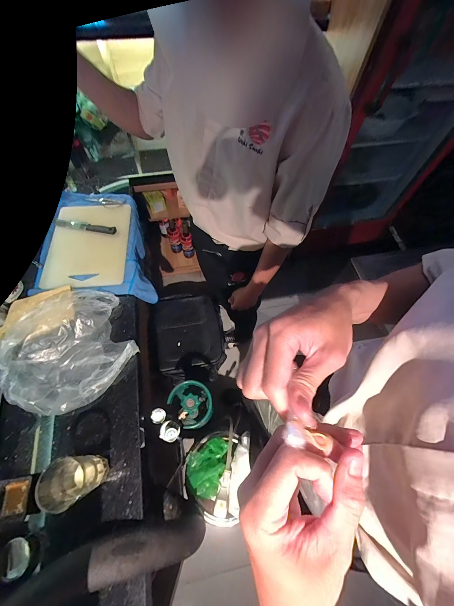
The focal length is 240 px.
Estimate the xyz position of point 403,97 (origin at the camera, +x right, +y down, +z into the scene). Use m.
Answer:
(0.732, -0.850, 1.007)

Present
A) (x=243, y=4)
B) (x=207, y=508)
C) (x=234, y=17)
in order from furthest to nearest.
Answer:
(x=207, y=508), (x=234, y=17), (x=243, y=4)

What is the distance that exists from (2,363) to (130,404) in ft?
0.99

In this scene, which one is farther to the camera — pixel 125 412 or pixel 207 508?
pixel 207 508

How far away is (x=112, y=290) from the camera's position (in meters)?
0.73

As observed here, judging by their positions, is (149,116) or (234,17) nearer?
(234,17)

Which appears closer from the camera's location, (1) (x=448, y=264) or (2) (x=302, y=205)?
(1) (x=448, y=264)

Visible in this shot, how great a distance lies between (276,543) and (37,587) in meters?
0.58

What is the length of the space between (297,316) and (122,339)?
60.0 cm

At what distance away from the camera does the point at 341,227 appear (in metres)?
1.62

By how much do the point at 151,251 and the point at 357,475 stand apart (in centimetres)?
156.1

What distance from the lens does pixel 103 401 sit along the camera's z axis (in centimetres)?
61.1

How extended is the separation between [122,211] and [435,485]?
974mm

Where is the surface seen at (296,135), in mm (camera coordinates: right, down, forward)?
(116, -279, 405)

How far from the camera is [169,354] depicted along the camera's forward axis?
1.02m

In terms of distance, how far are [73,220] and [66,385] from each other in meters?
0.57

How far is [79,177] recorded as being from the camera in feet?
3.79

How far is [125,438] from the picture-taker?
57.9cm

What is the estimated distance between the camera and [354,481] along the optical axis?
15.8 centimetres

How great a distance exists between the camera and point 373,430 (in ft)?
0.88

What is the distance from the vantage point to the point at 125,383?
0.64 m

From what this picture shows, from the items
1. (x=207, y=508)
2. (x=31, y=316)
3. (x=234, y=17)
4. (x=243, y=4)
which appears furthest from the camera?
(x=207, y=508)

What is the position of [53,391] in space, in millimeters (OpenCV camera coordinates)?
(-420, 215, 590)
